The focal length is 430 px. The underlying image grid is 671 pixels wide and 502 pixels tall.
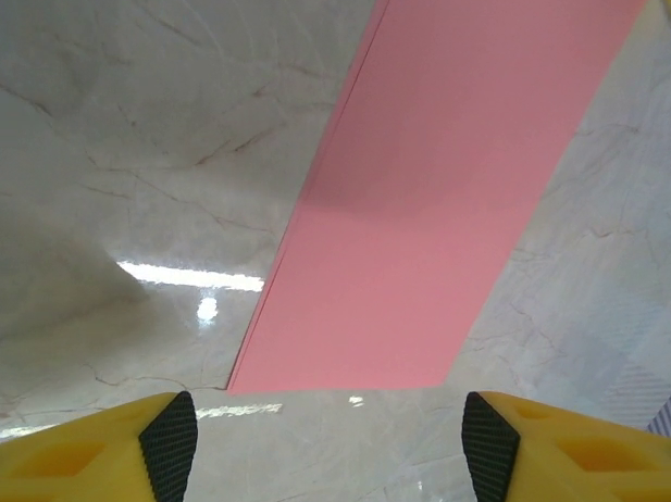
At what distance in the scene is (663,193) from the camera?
0.231 metres

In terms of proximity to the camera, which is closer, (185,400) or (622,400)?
(185,400)

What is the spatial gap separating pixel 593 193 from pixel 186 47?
0.179 metres

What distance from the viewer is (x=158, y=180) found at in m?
0.086

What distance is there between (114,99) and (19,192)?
0.078 feet

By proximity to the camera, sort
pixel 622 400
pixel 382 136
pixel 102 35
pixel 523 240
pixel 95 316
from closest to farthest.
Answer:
pixel 102 35
pixel 95 316
pixel 382 136
pixel 523 240
pixel 622 400

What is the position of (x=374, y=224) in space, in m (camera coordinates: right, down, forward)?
(0.011, -0.008, 0.125)

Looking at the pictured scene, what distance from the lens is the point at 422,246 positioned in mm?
142

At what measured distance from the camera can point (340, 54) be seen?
0.313 feet

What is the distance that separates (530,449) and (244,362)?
0.080 metres

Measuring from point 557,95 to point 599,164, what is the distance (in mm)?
54

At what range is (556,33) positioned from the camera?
0.130m

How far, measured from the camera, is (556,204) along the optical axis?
0.176 metres

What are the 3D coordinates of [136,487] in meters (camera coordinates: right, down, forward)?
(-0.031, 0.037, 0.065)

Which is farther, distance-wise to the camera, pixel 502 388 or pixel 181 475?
pixel 502 388

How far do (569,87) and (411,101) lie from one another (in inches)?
2.74

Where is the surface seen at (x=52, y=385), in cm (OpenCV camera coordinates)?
(-6.4, 3.0, 9.4)

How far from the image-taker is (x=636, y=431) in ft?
0.232

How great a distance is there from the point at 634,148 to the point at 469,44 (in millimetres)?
123

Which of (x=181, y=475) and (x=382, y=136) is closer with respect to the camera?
(x=181, y=475)

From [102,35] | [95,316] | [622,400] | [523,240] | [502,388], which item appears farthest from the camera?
[622,400]

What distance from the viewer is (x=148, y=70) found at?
3.00 inches

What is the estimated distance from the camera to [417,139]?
119 mm
